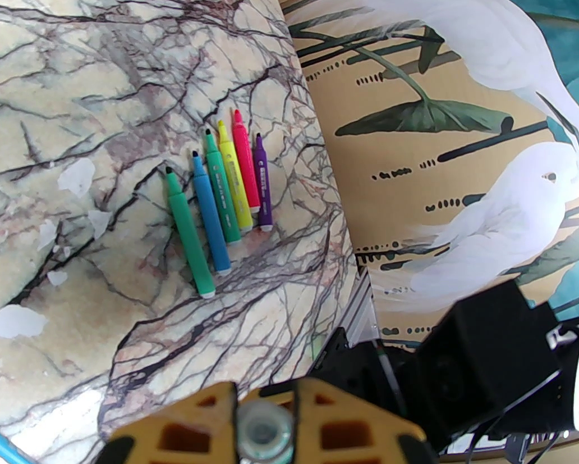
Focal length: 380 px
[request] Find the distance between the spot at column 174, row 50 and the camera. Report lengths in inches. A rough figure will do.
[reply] It's roughly 14in from the lens.
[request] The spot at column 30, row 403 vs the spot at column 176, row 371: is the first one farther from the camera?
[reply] no
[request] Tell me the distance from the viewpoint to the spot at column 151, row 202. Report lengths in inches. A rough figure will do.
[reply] The spot at column 151, row 202 sits about 12in away.
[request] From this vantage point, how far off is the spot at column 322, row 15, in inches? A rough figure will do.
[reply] The depth is 26in.
